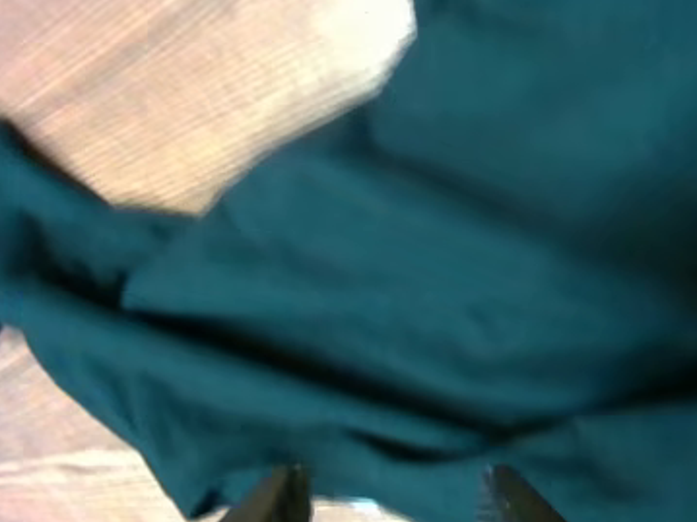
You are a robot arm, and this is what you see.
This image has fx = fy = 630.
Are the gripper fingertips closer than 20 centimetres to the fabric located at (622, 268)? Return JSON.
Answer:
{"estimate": true}
